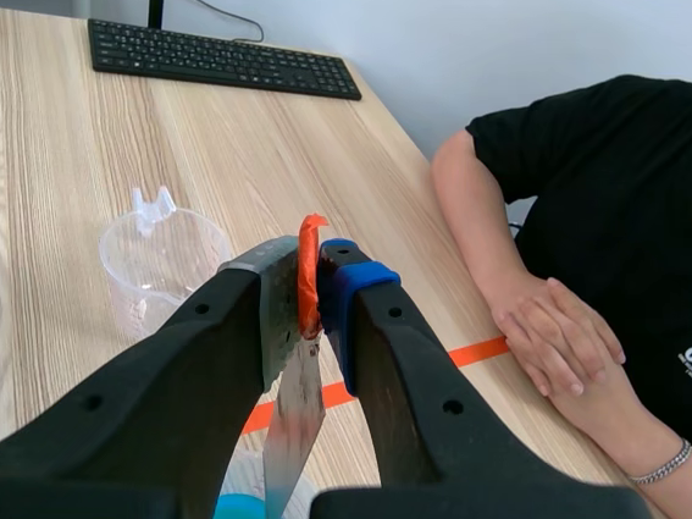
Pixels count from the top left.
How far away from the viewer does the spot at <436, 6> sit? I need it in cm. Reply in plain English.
Looks like 80.8 cm.
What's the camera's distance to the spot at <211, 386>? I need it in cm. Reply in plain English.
Roughly 8.7 cm.
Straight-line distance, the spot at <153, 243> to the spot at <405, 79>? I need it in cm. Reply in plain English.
Around 65.7 cm, point to point.
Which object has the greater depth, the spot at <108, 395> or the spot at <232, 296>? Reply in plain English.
The spot at <232, 296>, it's more distant.
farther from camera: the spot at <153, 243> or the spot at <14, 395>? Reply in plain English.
Farther: the spot at <153, 243>
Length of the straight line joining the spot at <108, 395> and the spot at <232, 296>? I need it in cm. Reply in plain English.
roughly 3.3 cm
